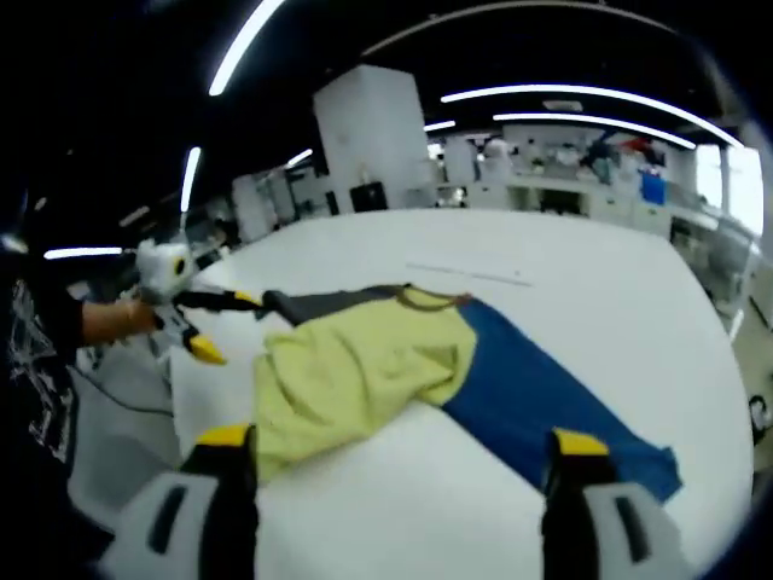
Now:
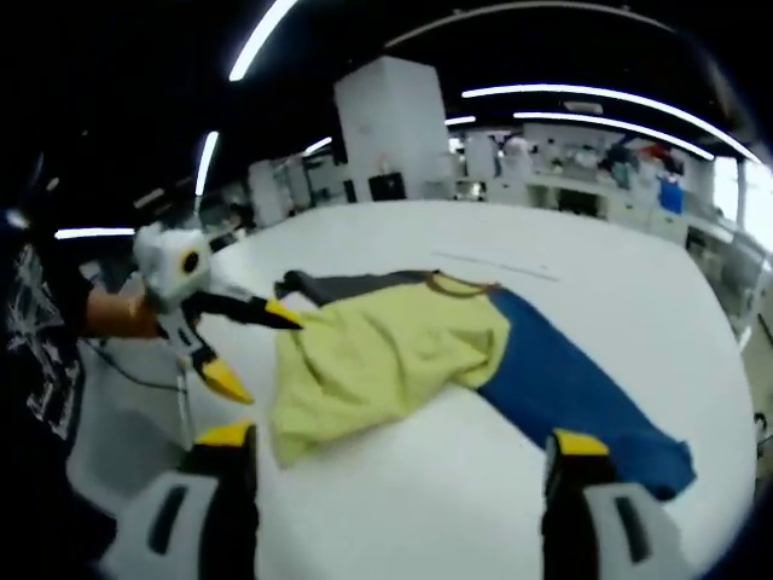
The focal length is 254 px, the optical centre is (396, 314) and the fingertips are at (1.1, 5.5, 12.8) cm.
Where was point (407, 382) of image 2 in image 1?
[372, 401]
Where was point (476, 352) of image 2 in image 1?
[441, 368]
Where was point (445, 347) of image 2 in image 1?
[408, 365]
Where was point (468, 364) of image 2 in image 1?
[431, 381]
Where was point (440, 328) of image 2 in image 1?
[405, 345]
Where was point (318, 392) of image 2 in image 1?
[289, 412]
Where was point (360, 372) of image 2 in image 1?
[328, 393]
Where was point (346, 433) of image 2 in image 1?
[312, 453]
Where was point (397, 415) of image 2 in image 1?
[362, 434]
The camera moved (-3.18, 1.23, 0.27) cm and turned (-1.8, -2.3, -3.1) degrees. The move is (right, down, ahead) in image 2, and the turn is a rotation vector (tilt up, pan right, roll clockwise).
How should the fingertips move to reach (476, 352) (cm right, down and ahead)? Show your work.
Match in image 1: (441, 368)
Lens distortion: too large to triangulate
Depth by eye ≈ 27.2 cm
Right of the camera ≈ 8.9 cm
Down from the camera ≈ 4.3 cm
Offset = (right, down, depth) - fingertips = (8.9, 4.3, 27.2) - (1.1, 5.5, 12.8) = (7.8, -1.2, 14.4) cm
If I closed now, would that point be between the fingertips? no
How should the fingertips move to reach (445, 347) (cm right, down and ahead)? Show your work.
Match in image 1: (408, 365)
Lens distortion: small
With the camera's turn undone = (408, 365) rotated by (1.8, 2.3, 3.1) degrees = (416, 358)
Parallax in x = 416 - 445 = -29 px
Pixels from centre = 416 - 396 = 20 px
Depth = (focal length * move right - pixels from centre * move ahead) / parallax = (254 * (-3.18) - 20 * 0.27) / (-29) = (-807.72 - 5.4) / (-29) = -813.12 / (-29) = 28.0 cm
Right of the camera = (x - centre x) * depth / focal length = (445 - 396) * 28.0 / 254 = 5.4 cm
Down from the camera = (y - centre y) * depth / focal length = (347 - 314) * 28.0 / 254 = 3.6 cm
Offset = (right, down, depth) - fingertips = (5.4, 3.6, 28.0) - (1.1, 5.5, 12.8) = (4.3, -1.9, 15.2) cm
If I closed now, would that point be between the fingertips? no
